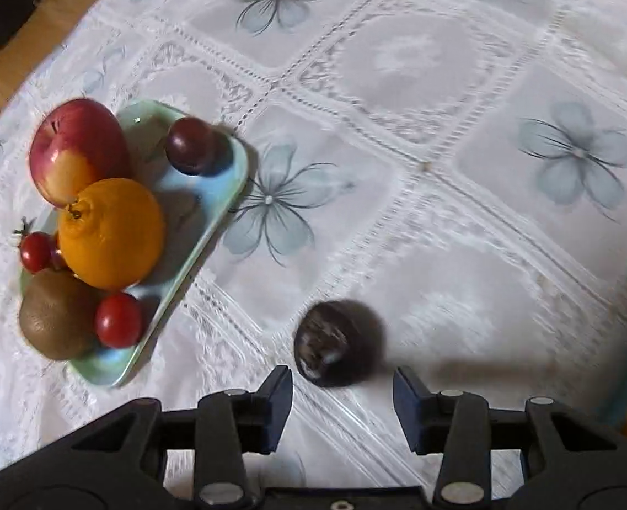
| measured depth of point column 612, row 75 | 205 mm |
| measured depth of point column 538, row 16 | 221 mm |
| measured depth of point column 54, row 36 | 1227 mm |
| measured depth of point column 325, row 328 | 188 mm |
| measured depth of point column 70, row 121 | 219 mm |
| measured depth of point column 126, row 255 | 215 mm |
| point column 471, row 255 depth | 194 mm |
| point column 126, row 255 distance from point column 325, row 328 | 119 mm |
